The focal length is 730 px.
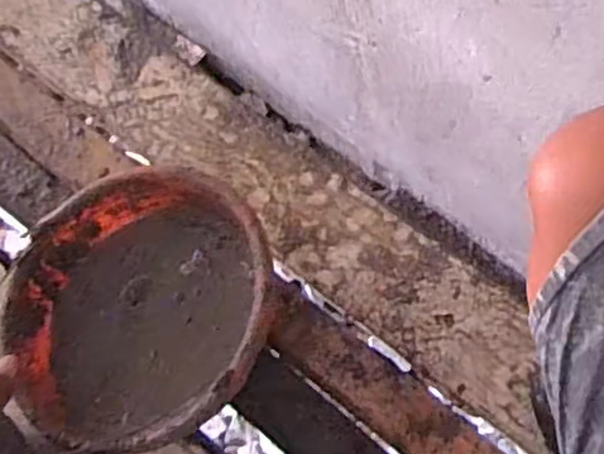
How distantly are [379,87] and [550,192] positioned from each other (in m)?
1.47

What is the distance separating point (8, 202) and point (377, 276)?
1.421ft

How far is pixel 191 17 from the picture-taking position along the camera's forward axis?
2549 mm

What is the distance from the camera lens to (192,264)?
2.353 ft

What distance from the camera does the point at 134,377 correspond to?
0.70 metres

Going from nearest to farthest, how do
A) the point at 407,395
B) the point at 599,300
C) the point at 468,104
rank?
1. the point at 599,300
2. the point at 407,395
3. the point at 468,104

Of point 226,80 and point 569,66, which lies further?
point 226,80

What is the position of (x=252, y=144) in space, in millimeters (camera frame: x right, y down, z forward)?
(-55, -94, 838)

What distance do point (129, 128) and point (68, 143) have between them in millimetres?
75

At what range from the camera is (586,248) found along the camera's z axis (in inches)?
14.63

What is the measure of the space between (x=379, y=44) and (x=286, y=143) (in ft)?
2.70

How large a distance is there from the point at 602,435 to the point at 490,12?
88.4 cm

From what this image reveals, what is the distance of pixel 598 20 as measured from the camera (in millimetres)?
956

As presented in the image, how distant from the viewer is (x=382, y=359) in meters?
0.76

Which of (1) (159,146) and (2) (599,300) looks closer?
(2) (599,300)

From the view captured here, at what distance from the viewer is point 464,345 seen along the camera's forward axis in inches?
29.38

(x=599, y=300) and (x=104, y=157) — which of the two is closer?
(x=599, y=300)

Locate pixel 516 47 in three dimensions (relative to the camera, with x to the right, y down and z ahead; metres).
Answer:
(0.362, -0.303, 1.188)

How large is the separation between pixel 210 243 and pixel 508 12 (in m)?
0.66

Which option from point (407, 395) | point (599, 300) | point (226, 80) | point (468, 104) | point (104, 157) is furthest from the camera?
point (226, 80)

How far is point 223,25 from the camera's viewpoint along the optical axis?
7.700ft

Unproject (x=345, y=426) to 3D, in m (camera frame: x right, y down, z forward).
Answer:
(0.047, 0.204, 0.757)

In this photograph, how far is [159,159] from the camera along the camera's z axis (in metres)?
0.86
